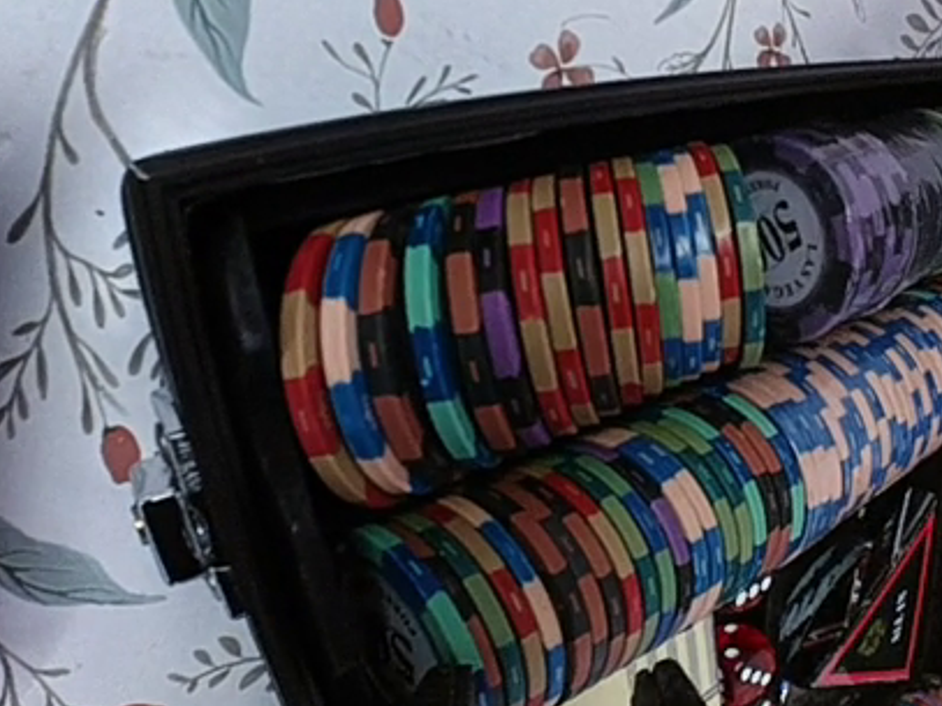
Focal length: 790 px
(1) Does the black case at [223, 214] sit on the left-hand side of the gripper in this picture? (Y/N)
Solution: Y
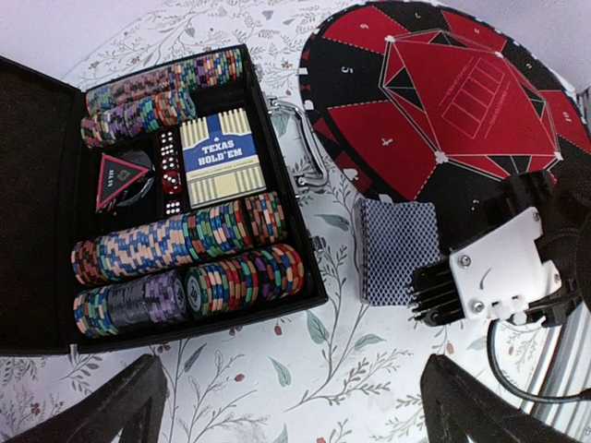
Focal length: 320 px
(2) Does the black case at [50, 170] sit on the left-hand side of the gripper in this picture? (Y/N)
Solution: Y
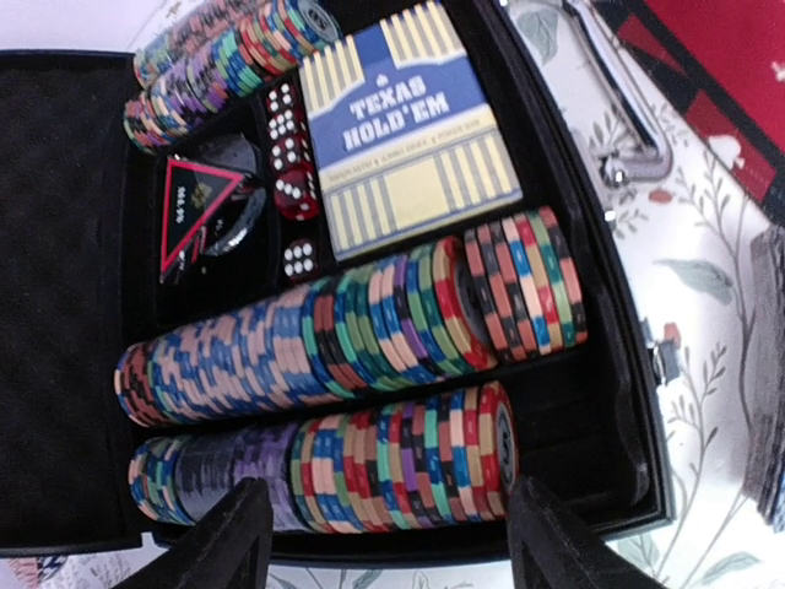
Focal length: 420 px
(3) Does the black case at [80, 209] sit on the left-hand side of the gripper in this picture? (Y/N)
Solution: Y
